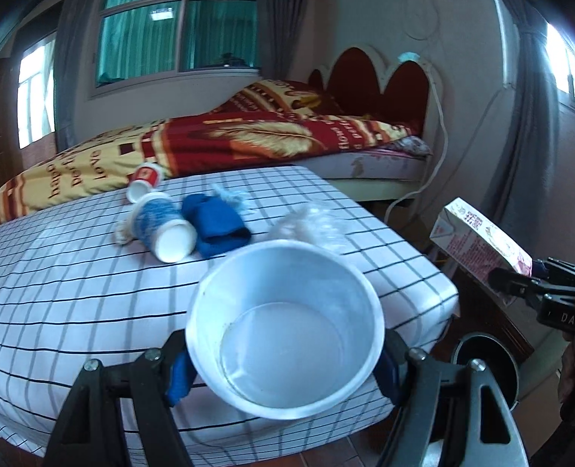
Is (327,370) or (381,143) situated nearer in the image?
(327,370)

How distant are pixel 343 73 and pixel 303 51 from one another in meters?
0.699

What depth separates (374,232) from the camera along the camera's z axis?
323mm

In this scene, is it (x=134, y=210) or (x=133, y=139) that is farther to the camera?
(x=133, y=139)

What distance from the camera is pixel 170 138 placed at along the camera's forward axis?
1.761 ft

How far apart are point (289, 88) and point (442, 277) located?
1.529 meters

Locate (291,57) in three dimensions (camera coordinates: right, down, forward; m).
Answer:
(0.044, -1.604, 1.637)

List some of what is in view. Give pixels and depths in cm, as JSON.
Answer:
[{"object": "bed", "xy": [252, 141], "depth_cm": 59.5}]

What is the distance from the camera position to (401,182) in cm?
90.9

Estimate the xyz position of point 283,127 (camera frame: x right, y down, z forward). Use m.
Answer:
(-0.011, -0.326, 0.657)

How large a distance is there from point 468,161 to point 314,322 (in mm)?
1045

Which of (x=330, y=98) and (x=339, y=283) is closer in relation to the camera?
(x=339, y=283)

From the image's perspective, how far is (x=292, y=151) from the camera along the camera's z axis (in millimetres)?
640

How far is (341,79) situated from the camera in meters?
1.343

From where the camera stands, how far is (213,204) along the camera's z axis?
0.934 feet

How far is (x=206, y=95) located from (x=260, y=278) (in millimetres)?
2039

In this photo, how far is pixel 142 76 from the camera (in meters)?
1.323

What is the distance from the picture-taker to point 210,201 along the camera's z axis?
286 millimetres
